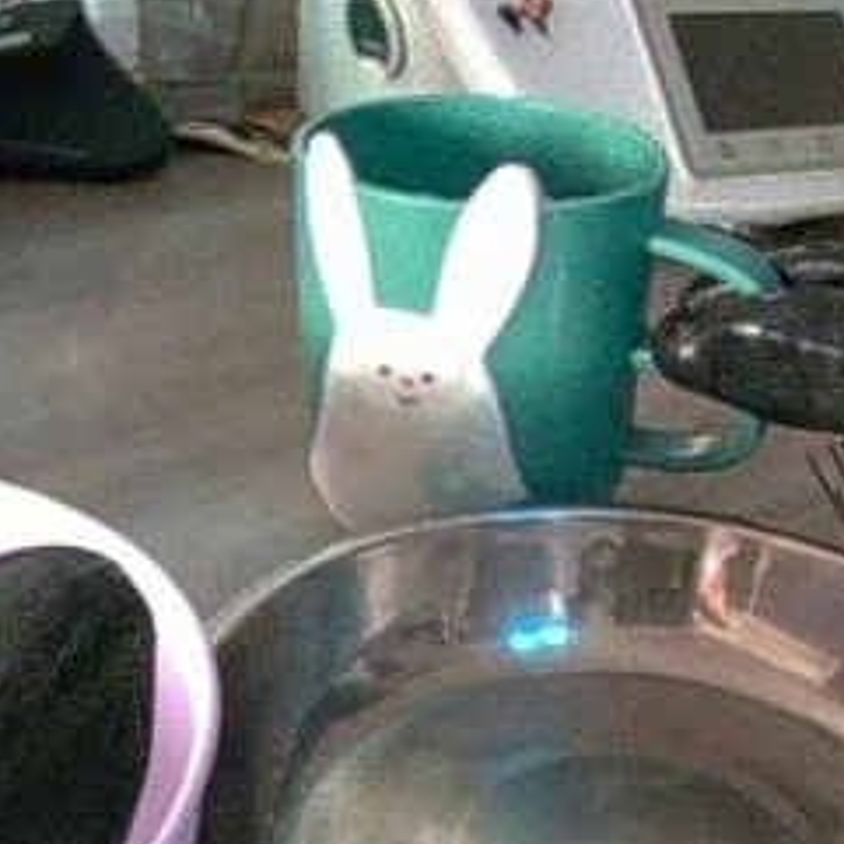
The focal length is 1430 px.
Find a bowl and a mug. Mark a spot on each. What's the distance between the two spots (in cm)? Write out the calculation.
Bowl: pixel (642, 831), depth ≈ 25.2 cm
Mug: pixel (478, 229), depth ≈ 27.4 cm
Gap in the image plane ≈ 11.6 cm
Depth gap = 27.4 - 25.2 = 2.2 cm
Distance = sqrt(gap in the image plane^2 + depth gap^2) = sqrt(11.6^2 + 2.2^2) = 11.8 cm
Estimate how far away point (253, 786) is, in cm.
23.7
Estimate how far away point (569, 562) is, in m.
0.292
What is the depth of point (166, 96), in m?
0.648
